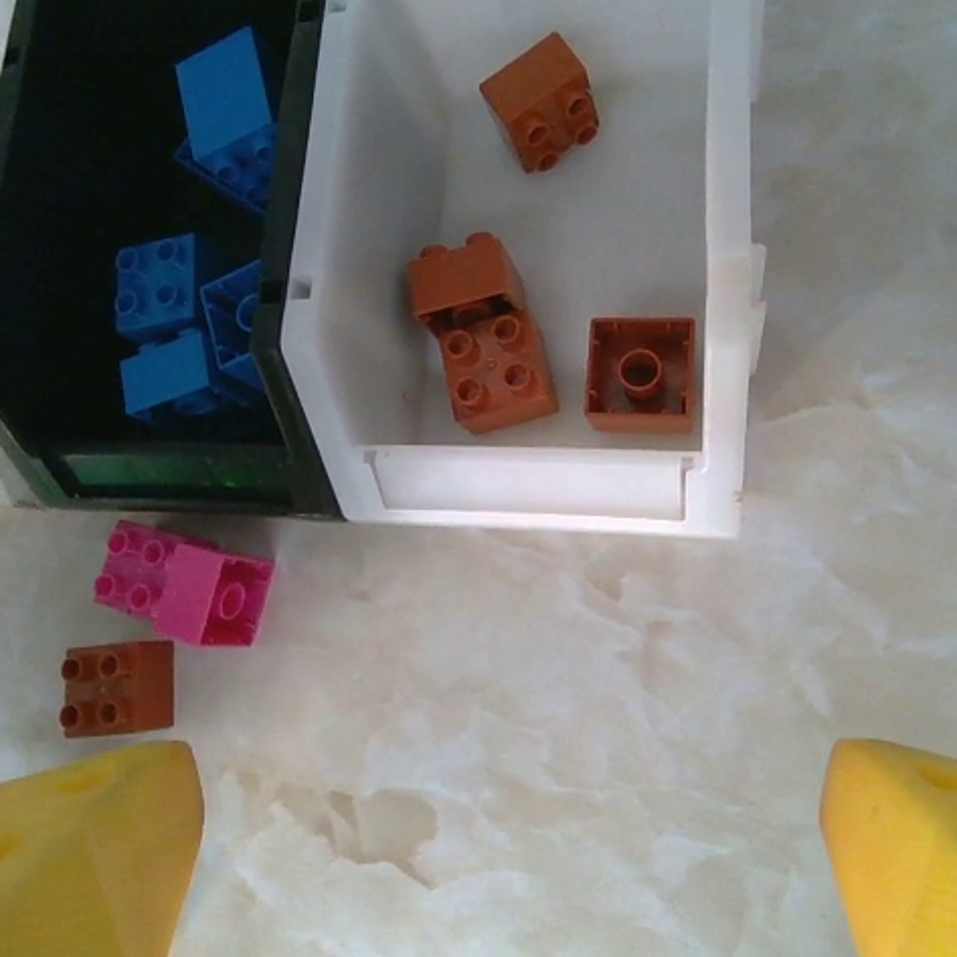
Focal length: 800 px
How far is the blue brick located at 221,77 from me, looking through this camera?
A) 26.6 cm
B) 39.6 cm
A) 26.6 cm
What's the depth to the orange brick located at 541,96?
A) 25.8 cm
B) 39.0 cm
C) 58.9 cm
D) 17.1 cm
A) 25.8 cm
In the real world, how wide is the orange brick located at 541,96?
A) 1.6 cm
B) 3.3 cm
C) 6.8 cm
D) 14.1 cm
B) 3.3 cm
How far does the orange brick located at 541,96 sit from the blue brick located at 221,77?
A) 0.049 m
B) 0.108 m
B) 0.108 m
